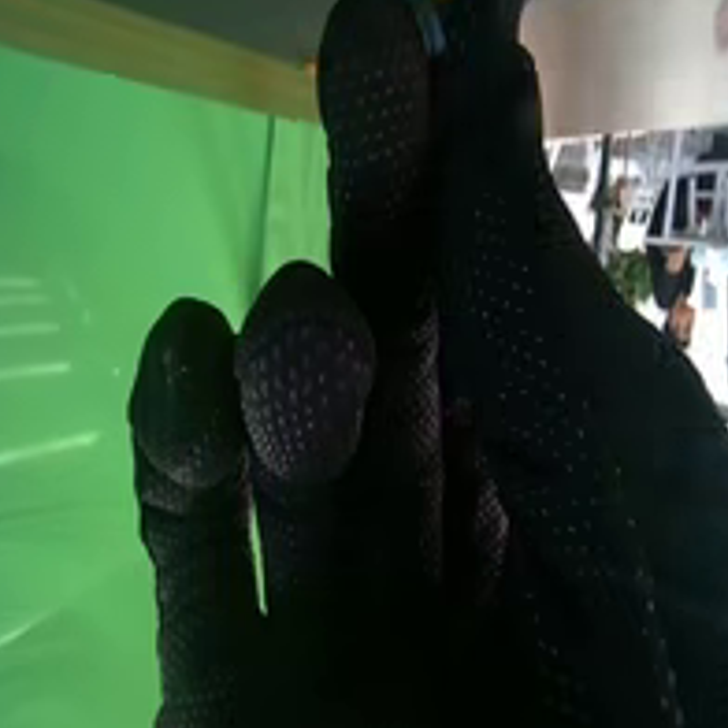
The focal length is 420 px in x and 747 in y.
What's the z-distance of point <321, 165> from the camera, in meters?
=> around 1.307 meters
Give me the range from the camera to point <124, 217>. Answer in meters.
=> around 0.973 meters
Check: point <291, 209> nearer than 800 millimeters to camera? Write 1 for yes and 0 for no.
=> 0
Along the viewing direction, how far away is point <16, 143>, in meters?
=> around 0.848 meters
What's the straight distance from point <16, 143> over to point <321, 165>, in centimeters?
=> around 74.5 centimeters
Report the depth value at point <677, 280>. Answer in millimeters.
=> around 2826 millimeters
